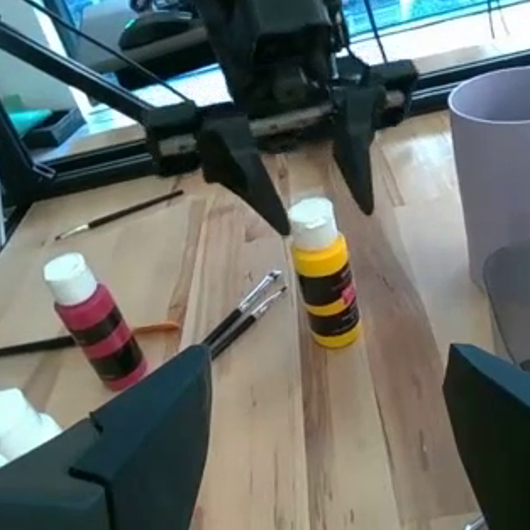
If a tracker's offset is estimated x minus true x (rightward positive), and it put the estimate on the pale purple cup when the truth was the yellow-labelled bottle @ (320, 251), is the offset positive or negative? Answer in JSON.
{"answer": "positive"}
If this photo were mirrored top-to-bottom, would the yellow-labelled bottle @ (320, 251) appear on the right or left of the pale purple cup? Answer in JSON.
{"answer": "left"}
